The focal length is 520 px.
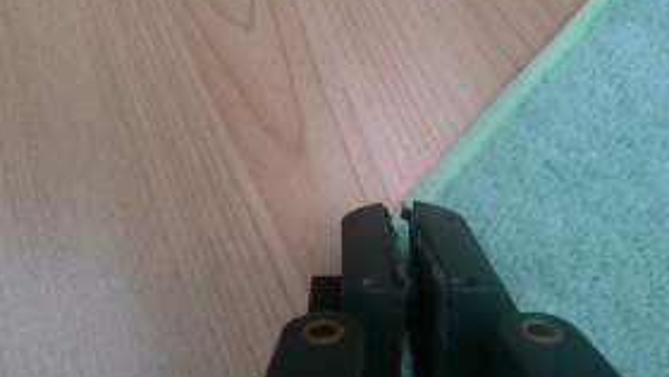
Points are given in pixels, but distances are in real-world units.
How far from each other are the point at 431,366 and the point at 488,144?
6.6cm

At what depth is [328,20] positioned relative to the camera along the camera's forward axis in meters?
0.14

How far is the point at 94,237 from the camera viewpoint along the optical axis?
12.2 centimetres

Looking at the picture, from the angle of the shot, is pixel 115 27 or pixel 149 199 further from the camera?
pixel 115 27

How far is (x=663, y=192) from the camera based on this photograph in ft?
0.39

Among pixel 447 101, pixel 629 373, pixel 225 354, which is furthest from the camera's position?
pixel 447 101

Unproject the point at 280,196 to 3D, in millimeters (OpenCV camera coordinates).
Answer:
(-13, 2, 124)

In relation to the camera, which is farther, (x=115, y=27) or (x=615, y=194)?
(x=115, y=27)

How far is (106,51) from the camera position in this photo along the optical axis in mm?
144

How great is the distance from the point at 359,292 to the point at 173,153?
74 millimetres

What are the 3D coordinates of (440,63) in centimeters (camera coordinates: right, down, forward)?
(2.8, -3.3, 13.7)

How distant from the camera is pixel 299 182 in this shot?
125mm

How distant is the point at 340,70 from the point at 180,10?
0.161 ft

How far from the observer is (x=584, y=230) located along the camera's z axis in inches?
4.58

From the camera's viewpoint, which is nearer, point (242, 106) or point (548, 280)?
point (548, 280)

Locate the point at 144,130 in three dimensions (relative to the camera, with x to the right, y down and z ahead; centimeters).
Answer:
(-4.8, -1.5, 13.3)

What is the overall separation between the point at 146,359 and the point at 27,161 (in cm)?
6.0

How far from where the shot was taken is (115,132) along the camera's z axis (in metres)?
0.13

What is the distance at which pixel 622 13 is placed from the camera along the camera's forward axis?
141 mm

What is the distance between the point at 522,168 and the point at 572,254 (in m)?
0.02

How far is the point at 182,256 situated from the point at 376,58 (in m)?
0.07

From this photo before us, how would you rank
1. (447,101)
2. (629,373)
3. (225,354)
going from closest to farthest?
(629,373) < (225,354) < (447,101)

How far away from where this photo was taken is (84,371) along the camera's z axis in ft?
0.36
